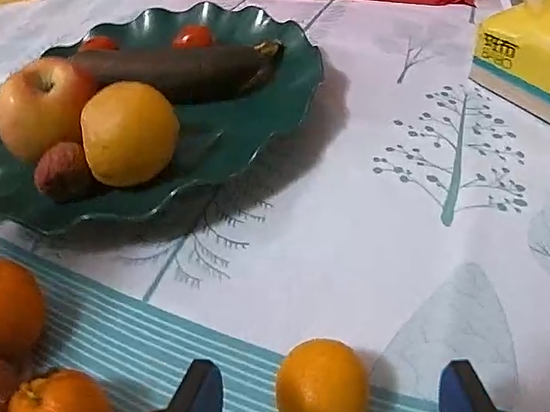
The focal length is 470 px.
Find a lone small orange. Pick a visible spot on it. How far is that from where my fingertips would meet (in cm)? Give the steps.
Where the fingertips would meet: pixel (334, 376), depth ~ 12.9 cm
Lone small orange: pixel (320, 401), depth ~ 14.0 cm
Ahead = object depth - fingertip depth = 14.0 - 12.9 = 1.1 cm
Right of the fingertips ~ -0.4 cm
Down from the fingertips ~ 1.2 cm
Straight-line distance = sqrt(ahead**2 + right**2 + down**2) = sqrt(1.1**2 + (-0.4)**2 + 1.2**2) = 1.7 cm
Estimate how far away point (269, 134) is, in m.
0.231
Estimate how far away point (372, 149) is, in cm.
25.5
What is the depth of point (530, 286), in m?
0.196
